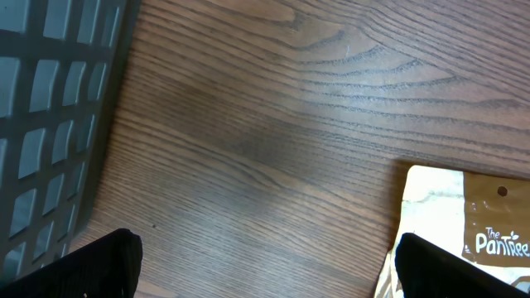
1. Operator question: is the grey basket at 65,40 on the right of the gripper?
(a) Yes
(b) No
b
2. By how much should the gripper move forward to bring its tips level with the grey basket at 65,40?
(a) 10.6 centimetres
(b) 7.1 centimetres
b
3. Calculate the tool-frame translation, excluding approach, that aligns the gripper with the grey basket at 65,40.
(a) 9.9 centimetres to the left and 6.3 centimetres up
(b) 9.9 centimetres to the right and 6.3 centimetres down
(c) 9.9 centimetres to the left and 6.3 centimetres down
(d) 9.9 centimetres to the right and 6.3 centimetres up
a
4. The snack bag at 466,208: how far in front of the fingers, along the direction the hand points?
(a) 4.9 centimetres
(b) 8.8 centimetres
b
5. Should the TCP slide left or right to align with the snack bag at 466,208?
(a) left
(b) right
b
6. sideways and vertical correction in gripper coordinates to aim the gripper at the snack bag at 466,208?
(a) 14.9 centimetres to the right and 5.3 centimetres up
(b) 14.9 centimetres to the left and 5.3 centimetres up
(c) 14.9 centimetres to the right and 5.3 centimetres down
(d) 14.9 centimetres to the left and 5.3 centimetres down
c
